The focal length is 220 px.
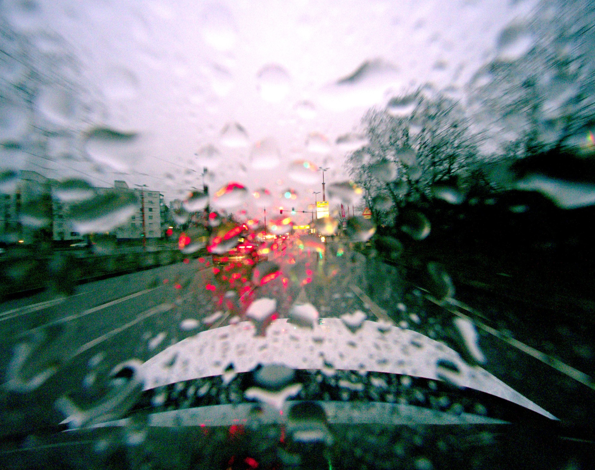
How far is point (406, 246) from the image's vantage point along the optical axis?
16.7 m

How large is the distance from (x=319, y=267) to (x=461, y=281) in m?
32.1

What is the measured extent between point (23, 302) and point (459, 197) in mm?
20107

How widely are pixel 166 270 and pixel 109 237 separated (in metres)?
89.0

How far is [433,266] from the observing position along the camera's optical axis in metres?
9.02

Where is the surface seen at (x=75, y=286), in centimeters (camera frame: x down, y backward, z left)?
(166, -702, 713)

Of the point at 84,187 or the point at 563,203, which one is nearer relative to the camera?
the point at 563,203

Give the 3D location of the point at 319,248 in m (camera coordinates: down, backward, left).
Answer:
(2.36, -36.31, -2.92)

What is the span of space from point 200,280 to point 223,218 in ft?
8.12

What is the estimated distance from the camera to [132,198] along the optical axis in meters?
79.6

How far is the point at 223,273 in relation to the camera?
28.2ft

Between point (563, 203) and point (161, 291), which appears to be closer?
point (161, 291)

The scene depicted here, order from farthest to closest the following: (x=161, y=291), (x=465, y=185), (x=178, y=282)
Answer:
1. (x=465, y=185)
2. (x=178, y=282)
3. (x=161, y=291)

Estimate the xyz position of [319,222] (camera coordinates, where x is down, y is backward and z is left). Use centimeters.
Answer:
(-204, -3918, -311)

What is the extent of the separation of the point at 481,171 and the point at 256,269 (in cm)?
1715

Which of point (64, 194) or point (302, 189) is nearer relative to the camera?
point (302, 189)

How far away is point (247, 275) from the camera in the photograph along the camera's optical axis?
865 cm

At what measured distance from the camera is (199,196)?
2961cm

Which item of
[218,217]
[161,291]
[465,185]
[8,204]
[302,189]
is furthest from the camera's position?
[8,204]

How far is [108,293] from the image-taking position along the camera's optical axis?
20.4ft

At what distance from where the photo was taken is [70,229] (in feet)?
233

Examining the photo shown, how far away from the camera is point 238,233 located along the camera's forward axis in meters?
8.86

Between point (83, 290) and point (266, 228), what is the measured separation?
65783 mm
